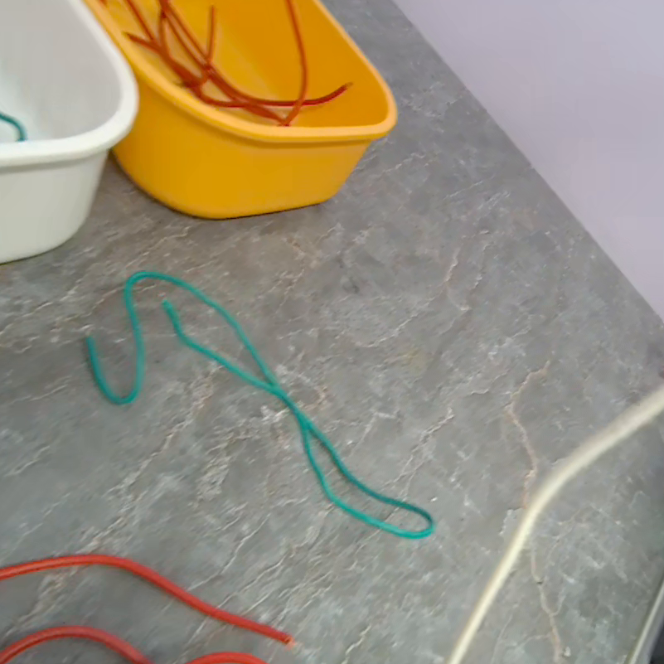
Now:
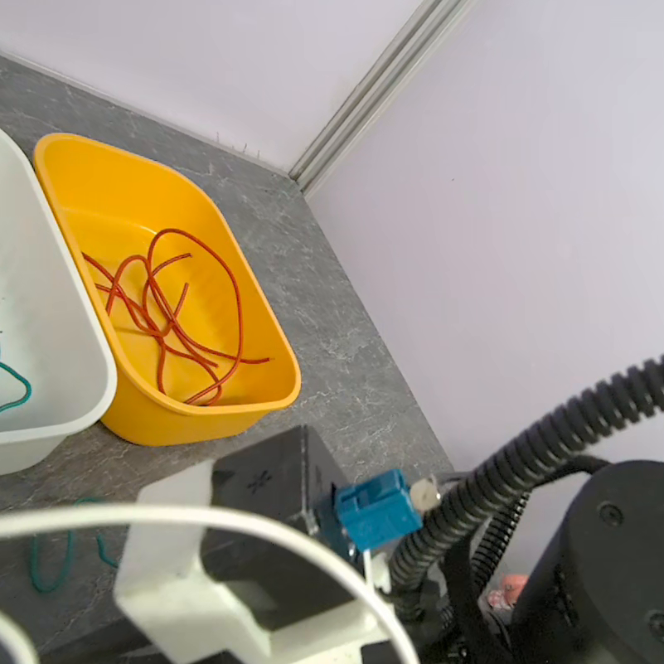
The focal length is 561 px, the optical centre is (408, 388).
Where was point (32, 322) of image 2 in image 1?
[10, 58]
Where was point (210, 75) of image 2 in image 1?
out of view
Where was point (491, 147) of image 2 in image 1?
out of view
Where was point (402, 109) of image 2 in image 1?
out of view
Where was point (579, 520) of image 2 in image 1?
moved
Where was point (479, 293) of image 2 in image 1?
out of view
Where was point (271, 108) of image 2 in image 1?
out of view
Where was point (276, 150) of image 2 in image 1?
out of view
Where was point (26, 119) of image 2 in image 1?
out of view
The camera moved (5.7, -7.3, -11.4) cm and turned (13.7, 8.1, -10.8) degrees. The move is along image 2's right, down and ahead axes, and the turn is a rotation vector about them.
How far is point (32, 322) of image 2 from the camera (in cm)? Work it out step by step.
Same point in image 1: (10, 58)
Lens distortion: small, but non-square pixels can throw off triangulation
Depth by eye: about 37.3 cm
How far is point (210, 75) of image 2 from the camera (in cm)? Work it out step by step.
Same point in image 1: out of view, so can't triangulate
Depth by eye: about 70.3 cm
